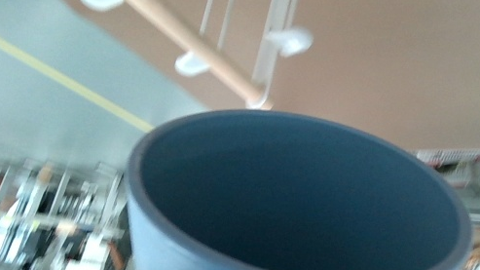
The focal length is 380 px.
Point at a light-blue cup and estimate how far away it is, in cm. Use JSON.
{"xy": [299, 246], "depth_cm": 13.6}
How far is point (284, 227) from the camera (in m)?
0.134
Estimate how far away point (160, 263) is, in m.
0.070
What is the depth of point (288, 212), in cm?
13.2
